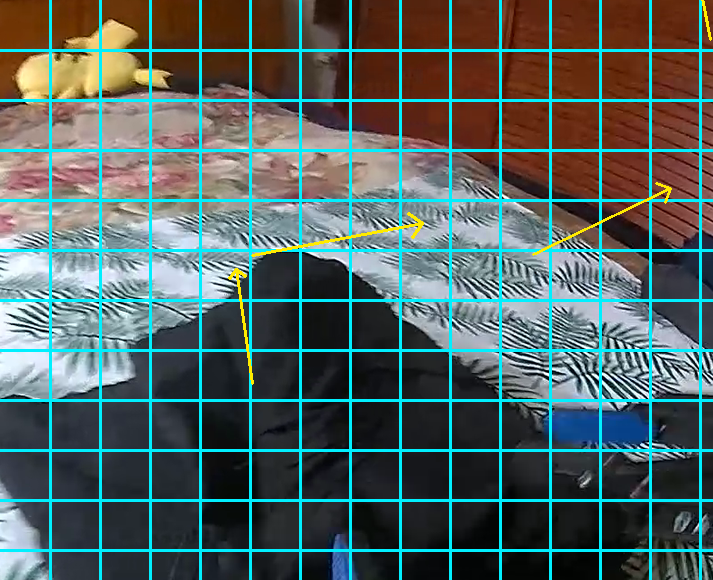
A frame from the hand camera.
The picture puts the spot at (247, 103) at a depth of 6 ft.
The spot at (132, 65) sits 5 ft from the camera.
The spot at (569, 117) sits 4 ft from the camera.
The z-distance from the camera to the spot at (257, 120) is 5 ft.
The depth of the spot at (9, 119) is 4 ft.
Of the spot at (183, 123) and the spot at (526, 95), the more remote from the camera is the spot at (183, 123).
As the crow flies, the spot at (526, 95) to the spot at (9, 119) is 4 ft.
